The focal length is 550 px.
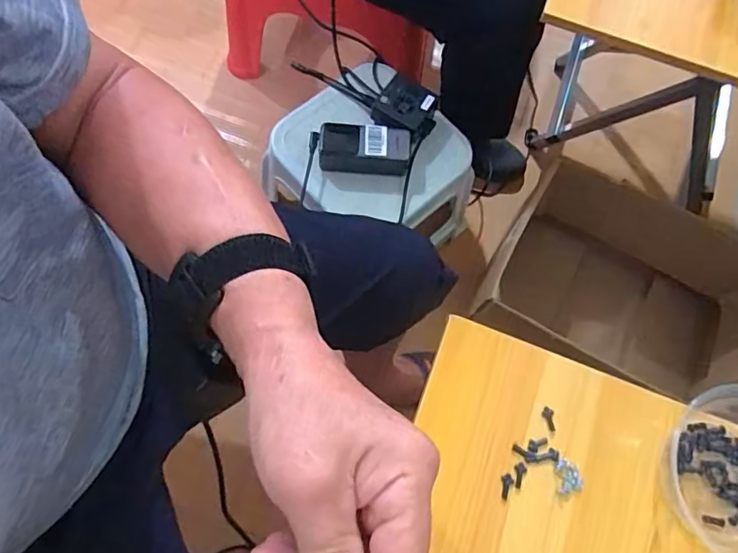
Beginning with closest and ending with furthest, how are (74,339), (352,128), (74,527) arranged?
(74,339) → (74,527) → (352,128)

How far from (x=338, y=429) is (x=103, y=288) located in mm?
201

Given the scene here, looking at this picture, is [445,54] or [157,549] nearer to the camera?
[157,549]

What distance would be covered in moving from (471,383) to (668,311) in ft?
2.28

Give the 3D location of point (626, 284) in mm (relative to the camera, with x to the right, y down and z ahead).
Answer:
(485, 13, 1039)

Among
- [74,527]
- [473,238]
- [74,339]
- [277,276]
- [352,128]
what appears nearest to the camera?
[277,276]

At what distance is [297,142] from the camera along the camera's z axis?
2.684ft

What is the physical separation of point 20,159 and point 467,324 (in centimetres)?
37.1

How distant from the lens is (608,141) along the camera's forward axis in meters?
1.17

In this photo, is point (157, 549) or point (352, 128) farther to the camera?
point (352, 128)

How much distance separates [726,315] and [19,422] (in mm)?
1048

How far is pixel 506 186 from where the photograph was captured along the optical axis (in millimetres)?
1122

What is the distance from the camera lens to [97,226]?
329 millimetres

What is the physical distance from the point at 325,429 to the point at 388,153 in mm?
615

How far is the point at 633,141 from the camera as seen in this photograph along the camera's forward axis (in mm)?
1243

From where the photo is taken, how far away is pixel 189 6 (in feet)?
4.55

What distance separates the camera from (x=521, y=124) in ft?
3.94

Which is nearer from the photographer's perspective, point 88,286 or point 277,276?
point 277,276

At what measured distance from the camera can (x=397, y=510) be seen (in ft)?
0.72

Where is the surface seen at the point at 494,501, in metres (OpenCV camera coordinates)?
(0.103, 0.184, 0.461)

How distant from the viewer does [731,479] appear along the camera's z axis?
0.47 meters

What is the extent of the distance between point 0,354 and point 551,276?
0.98 m

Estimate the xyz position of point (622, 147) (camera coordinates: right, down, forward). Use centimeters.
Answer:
(54.5, -27.8, 116.9)
